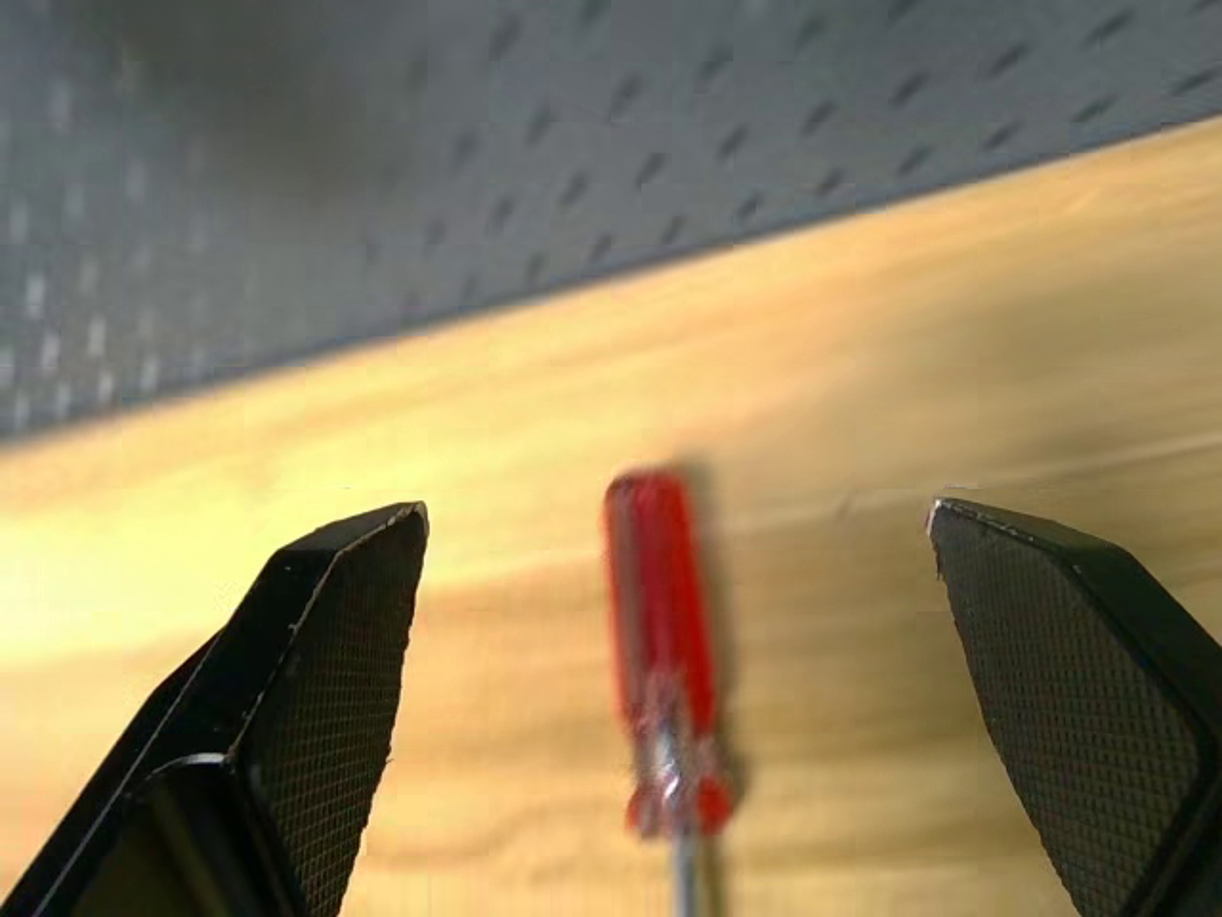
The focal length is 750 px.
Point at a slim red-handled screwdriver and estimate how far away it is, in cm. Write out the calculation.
Position in the image: (680, 803)
Endpoints: (620, 697), (715, 689)
Apparent size = sqrt((715 - 620)^2 + (697 - 689)^2) = 95 px
True size: about 2.5 cm
Depth = focal length * true size / apparent size = 750 * 2.5 / 95 = 19.7 cm
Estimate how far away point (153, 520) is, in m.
0.31
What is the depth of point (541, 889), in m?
0.18
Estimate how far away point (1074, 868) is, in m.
0.07
